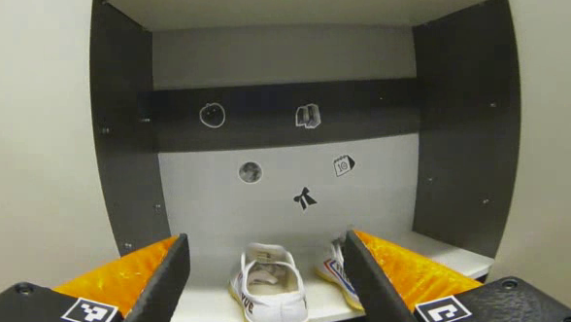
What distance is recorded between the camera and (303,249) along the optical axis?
0.573 meters

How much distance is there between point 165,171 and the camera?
1.657 ft

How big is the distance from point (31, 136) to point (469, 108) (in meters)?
0.504

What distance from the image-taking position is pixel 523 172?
0.975 feet

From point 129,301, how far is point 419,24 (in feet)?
1.936

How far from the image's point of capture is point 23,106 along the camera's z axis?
0.454 ft

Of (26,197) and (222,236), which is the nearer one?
(26,197)

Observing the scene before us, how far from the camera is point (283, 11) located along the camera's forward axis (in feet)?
1.301

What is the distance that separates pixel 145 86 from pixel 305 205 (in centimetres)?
35.3

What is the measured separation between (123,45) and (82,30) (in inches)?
5.75

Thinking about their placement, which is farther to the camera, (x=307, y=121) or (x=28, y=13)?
(x=307, y=121)

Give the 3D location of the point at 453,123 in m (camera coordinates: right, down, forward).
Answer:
(0.268, -0.056, 0.439)

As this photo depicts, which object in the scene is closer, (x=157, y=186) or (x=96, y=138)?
(x=96, y=138)

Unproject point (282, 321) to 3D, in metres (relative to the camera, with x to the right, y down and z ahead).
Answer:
(-0.002, 0.189, 0.281)

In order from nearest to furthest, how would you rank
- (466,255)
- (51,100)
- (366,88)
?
(51,100)
(466,255)
(366,88)

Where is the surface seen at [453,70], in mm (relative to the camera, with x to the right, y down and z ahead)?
(267, -147, 416)

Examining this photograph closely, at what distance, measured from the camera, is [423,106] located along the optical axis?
521 millimetres

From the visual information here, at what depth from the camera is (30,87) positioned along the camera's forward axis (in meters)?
0.143

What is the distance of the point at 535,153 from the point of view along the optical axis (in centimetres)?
27.5

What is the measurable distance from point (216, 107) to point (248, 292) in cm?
32.6

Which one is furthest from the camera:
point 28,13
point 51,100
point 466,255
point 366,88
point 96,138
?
point 366,88

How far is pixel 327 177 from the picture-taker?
21.44 inches

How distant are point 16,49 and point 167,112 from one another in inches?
14.24
